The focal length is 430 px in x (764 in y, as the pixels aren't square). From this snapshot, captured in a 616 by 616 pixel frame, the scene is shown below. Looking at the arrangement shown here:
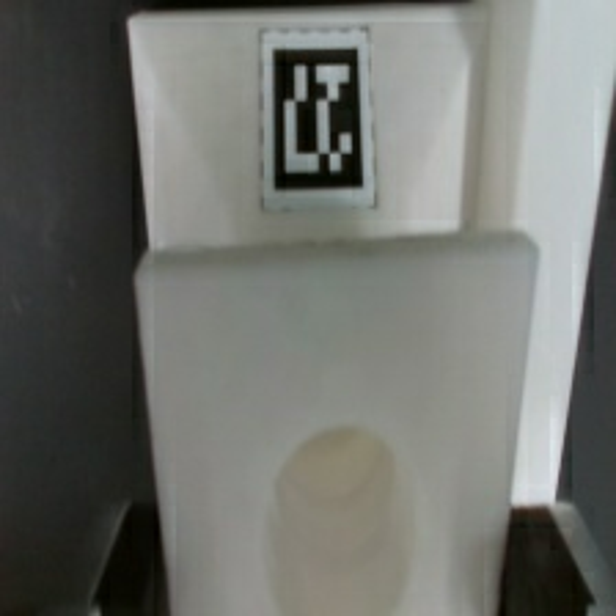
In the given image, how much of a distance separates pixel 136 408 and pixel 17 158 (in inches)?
1.95

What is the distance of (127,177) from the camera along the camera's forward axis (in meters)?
0.117

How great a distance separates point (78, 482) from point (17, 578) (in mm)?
31

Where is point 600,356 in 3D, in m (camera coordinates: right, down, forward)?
(0.097, 0.010, 0.146)

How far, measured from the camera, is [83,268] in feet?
0.400

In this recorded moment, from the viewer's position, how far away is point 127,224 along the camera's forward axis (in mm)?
120

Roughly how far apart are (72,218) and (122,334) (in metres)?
0.022

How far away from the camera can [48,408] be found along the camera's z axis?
13.0 cm

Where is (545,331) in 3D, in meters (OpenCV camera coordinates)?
(0.056, 0.004, 0.105)

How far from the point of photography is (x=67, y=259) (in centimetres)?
12.1

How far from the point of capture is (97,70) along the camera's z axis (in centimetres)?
11.1

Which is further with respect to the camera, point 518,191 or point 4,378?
point 4,378

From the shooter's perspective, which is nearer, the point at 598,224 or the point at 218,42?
the point at 218,42

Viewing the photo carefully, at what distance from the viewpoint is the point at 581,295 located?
104 mm

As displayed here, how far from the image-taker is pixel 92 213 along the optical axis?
0.390 ft

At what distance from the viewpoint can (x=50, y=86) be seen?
4.37 inches

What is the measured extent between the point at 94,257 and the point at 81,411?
2.9 cm

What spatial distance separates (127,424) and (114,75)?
0.058 m

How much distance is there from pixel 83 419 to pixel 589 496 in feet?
0.570

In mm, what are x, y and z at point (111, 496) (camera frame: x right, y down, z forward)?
(-64, 34, 138)

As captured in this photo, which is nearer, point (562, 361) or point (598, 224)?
point (562, 361)
